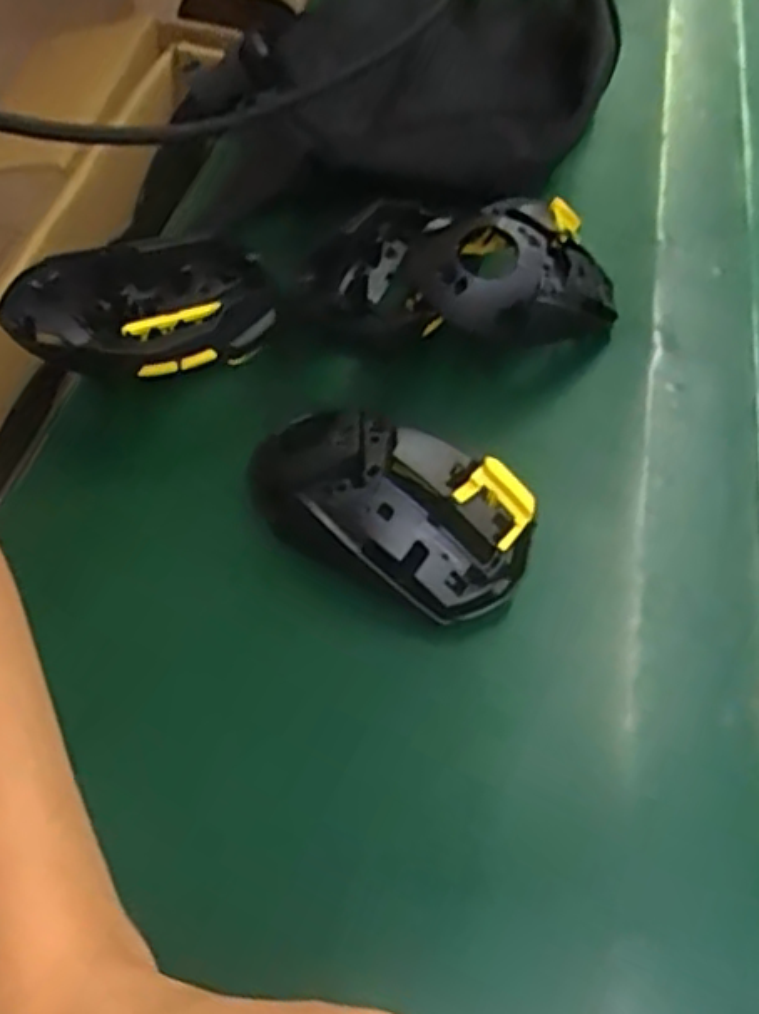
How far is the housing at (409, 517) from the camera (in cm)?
36.7
